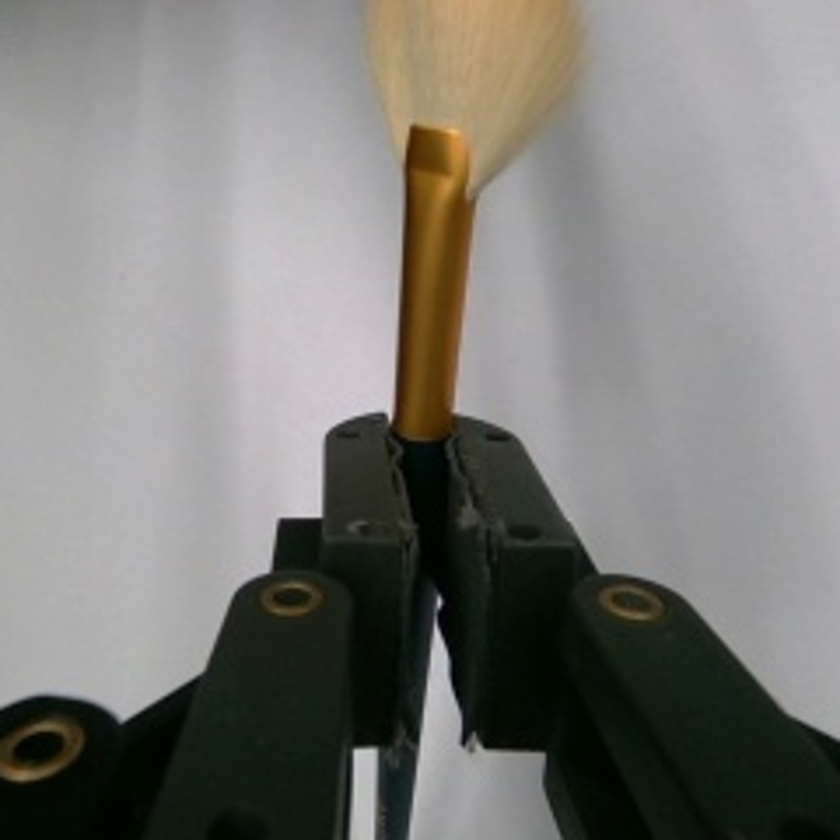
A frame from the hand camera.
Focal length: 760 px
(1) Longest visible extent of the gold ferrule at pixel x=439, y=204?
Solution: 3.4 cm
